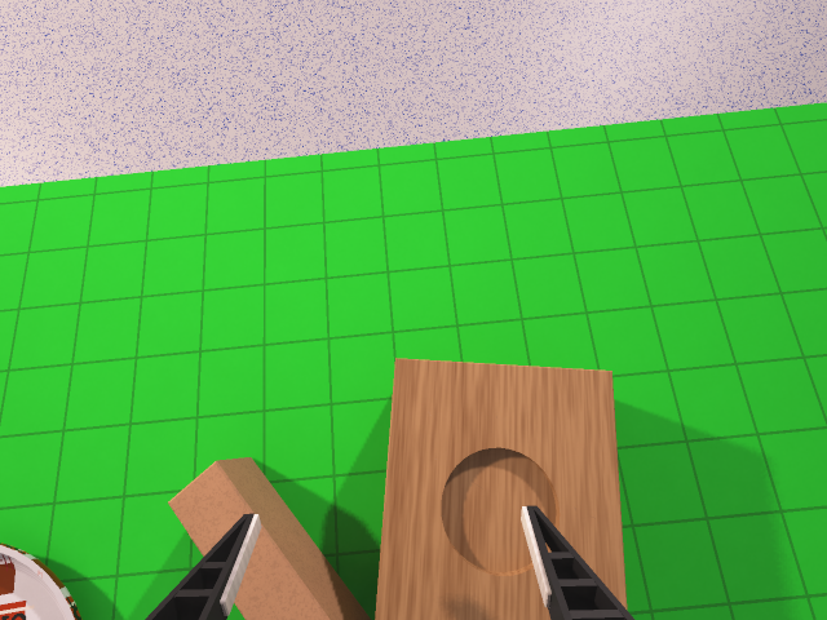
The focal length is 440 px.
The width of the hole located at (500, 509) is 4.3 cm.
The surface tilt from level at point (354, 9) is 0°.
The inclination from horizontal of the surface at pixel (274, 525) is 90°.
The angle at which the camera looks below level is 73°.
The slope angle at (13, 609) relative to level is 0°.
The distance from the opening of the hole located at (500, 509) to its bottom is 0.5 cm.
